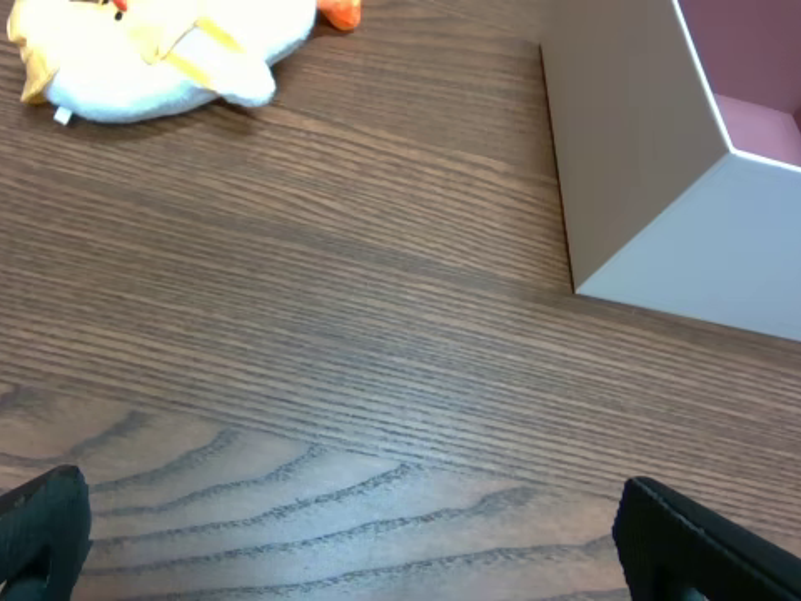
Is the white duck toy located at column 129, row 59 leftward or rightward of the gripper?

Left.

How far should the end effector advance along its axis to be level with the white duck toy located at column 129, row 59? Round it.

16 cm.

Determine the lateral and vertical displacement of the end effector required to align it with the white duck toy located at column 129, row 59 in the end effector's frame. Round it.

9 cm to the left and 6 cm up.

